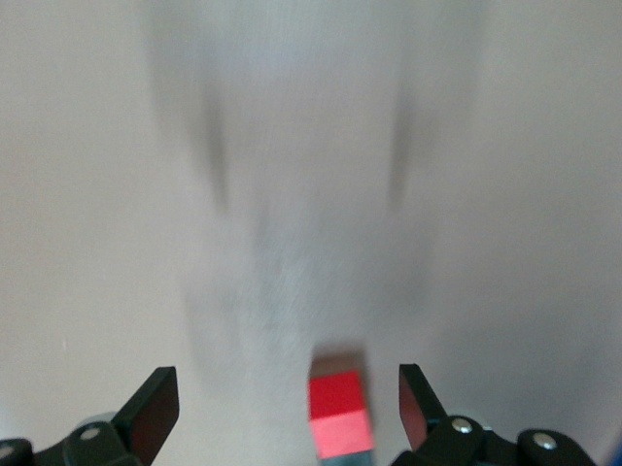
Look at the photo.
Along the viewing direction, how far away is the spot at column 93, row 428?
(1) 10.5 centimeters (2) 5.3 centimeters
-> (1) 10.5 centimeters
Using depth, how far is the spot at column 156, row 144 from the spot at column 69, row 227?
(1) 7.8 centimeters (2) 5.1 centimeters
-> (1) 7.8 centimeters
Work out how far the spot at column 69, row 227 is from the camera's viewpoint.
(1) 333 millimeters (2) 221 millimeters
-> (2) 221 millimeters
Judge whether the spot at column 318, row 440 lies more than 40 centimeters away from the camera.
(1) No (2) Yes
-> (1) No
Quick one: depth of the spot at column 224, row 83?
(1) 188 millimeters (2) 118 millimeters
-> (1) 188 millimeters
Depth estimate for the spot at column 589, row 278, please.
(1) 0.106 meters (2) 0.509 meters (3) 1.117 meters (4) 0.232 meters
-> (4) 0.232 meters
